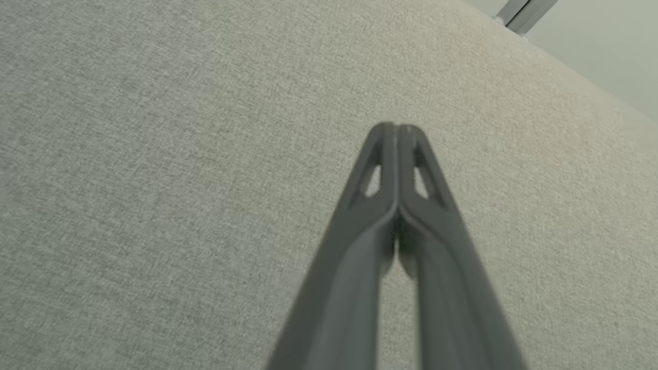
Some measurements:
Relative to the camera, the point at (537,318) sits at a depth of 26.8 cm.
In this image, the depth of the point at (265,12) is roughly 30.0 cm.
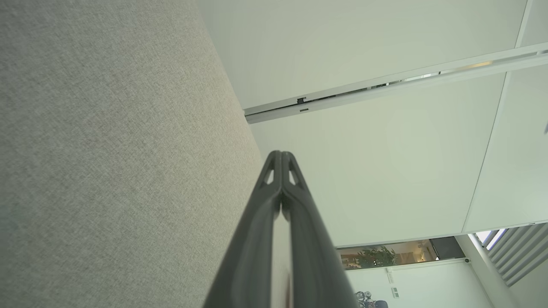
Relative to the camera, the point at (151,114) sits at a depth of 20.8 cm.
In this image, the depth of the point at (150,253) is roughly 18.7 cm.
